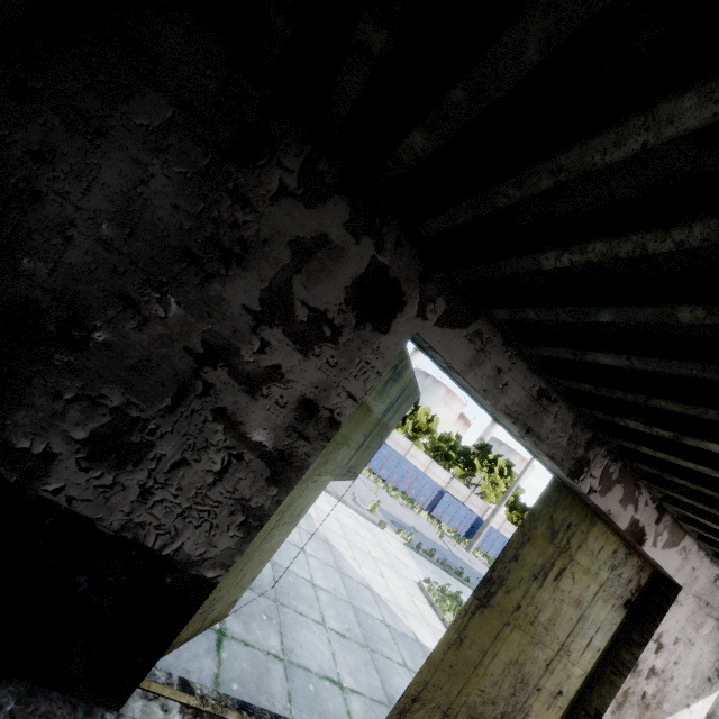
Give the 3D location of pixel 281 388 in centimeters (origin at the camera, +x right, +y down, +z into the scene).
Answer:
(-64, 23, 293)

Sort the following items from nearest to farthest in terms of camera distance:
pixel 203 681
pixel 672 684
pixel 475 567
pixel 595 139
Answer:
1. pixel 595 139
2. pixel 203 681
3. pixel 672 684
4. pixel 475 567

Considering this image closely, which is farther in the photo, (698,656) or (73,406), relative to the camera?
(698,656)

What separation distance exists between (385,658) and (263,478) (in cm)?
561

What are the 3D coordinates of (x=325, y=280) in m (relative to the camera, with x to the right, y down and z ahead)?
(-0.28, -0.65, 2.94)

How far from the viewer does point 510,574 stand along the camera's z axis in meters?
4.36

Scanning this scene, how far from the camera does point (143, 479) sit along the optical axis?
8.82 ft

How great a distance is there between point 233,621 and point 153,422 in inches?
138

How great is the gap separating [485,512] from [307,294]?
41.6m

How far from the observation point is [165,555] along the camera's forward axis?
2.80 m

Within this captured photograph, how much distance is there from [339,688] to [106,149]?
6.56 m

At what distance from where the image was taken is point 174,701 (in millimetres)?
3191

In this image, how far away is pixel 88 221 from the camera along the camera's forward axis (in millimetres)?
2395

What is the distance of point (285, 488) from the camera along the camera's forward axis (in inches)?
120

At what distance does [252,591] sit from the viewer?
5414mm

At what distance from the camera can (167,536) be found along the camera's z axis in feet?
9.16

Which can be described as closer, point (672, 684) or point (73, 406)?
point (73, 406)

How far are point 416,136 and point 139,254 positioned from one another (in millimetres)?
1998

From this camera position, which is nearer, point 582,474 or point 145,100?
point 145,100

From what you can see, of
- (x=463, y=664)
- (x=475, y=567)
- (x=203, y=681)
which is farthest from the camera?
(x=475, y=567)

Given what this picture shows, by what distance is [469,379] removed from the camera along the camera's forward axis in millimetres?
3490

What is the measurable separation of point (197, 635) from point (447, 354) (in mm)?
4032

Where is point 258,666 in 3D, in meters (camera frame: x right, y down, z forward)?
(-1.20, 3.67, 4.29)
